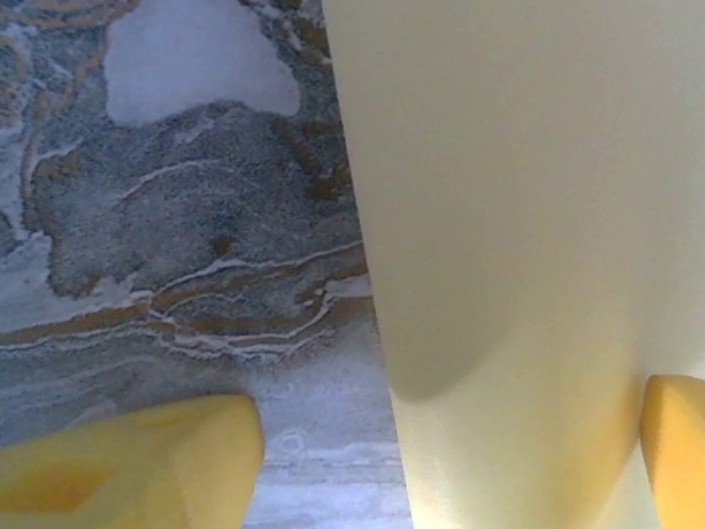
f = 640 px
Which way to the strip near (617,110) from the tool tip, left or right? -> Looks like right.
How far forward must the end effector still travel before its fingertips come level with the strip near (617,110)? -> 1.1 centimetres.
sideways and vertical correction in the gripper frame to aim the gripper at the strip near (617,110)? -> The gripper should go 2.3 centimetres right and 4.3 centimetres up.
